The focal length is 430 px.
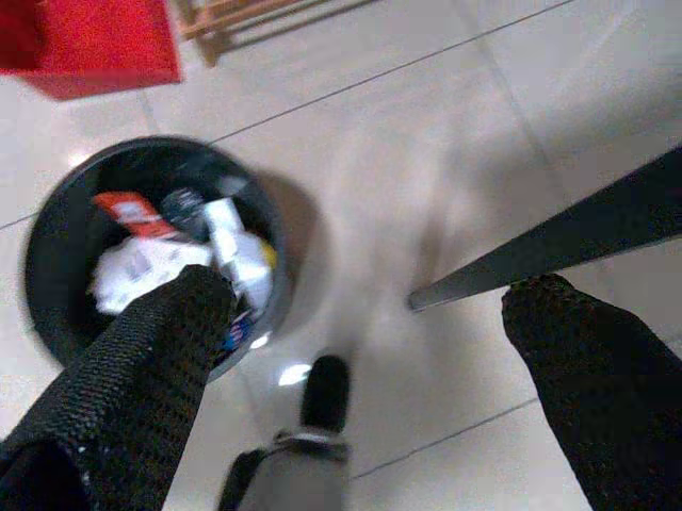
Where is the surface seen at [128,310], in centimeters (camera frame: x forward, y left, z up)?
(7.5, 3.7, -1.0)

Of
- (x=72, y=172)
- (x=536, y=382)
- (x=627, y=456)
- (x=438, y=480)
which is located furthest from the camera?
(x=438, y=480)

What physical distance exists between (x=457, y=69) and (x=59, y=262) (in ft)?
1.962

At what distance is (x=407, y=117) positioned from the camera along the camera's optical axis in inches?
25.76

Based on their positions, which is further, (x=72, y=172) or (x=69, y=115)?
(x=69, y=115)

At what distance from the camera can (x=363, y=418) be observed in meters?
0.594

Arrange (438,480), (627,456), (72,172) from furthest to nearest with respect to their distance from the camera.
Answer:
(438,480) → (72,172) → (627,456)

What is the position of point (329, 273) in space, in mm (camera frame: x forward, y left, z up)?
(629, 17, -33)

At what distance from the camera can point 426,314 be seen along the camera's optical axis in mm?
614

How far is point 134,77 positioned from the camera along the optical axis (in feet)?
2.192

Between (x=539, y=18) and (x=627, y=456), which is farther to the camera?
(x=539, y=18)

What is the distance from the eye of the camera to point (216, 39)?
68.1cm

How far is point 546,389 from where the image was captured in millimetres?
86

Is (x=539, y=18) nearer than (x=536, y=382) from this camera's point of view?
No

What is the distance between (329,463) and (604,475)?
0.838 feet

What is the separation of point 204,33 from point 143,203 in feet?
1.107

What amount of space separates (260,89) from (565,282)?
2.126ft

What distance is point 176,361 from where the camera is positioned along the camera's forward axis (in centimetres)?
7.2

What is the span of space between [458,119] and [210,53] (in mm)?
405

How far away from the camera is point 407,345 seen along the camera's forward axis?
606 mm

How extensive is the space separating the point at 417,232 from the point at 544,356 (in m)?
0.555

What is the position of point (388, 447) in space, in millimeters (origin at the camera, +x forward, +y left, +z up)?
(588, -64, -269)

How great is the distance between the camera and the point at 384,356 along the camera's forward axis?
606 mm
